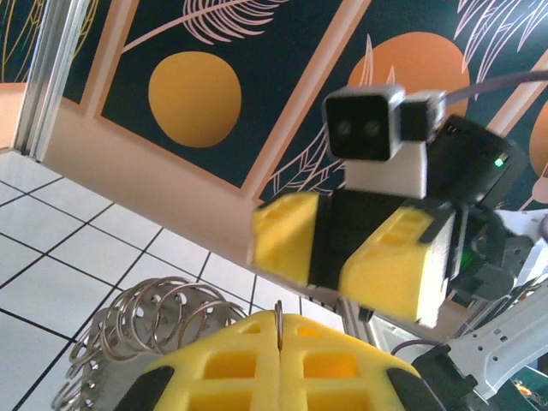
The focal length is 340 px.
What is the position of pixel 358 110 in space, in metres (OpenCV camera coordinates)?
(0.050, -0.056, 0.196)

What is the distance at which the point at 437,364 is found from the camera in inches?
17.21

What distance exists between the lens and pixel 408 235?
0.15 metres

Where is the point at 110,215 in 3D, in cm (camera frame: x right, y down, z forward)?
(-28.2, 1.4, 58.9)

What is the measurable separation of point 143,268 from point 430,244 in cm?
47.2

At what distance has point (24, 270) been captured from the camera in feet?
1.35

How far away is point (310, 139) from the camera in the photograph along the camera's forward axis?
65.8cm

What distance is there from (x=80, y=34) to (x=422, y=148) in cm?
65.6

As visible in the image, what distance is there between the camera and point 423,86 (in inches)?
24.07

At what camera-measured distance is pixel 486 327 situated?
42.2 centimetres

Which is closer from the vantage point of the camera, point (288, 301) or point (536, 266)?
point (536, 266)

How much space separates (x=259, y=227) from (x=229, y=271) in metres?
0.47

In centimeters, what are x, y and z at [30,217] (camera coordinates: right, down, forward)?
(-35.4, 1.4, 49.0)

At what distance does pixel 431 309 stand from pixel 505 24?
634 mm

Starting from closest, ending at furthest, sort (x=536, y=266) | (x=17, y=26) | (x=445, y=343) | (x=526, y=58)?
(x=536, y=266)
(x=445, y=343)
(x=17, y=26)
(x=526, y=58)

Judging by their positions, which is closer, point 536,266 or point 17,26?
point 536,266

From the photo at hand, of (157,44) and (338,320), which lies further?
(338,320)

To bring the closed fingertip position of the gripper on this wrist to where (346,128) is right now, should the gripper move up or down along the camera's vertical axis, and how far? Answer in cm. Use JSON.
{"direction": "up", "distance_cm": 8.2}

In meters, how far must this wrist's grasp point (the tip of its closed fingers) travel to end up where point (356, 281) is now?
0.05

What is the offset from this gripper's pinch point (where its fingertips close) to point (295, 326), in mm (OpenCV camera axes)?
(4, -5, -12)

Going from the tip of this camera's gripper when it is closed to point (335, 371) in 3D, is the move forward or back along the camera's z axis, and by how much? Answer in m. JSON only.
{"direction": "back", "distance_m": 0.022}

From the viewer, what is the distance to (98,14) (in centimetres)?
59.1

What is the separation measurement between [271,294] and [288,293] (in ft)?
0.17

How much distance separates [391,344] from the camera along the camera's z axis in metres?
0.70

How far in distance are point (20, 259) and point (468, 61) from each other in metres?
0.76

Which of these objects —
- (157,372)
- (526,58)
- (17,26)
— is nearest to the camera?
(157,372)

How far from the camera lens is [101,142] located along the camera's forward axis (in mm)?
676
